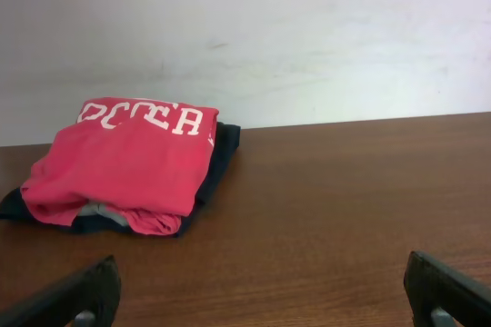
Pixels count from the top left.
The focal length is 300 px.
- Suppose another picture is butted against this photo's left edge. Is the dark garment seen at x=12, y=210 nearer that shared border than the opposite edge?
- yes
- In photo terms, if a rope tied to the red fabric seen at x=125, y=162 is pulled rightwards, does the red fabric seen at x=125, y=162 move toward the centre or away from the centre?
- toward the centre
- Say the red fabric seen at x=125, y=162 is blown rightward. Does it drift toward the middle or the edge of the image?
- the middle
